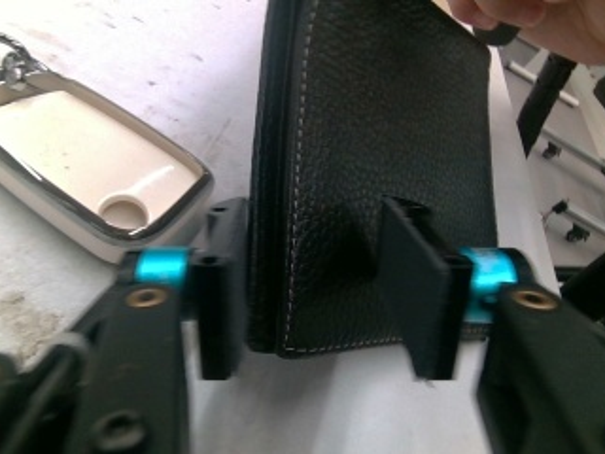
Query: What's the depth of point <161, 157> in this frame, in centimetres? No need to be exact. Return JSON.
Result: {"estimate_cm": 12}
Query: Which one is farther, camera-wise: point <135, 19> or point <413, 67>? Return JSON.
Result: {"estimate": "point <135, 19>"}
Query: Camera distance of point <227, 19>, in centimetres? No need to be exact. Return JSON.
Result: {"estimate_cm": 21}
Query: For this image, determine the depth of point <575, 244>. I need it in centimetres. No need to be exact. Return JSON.
Result: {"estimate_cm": 204}
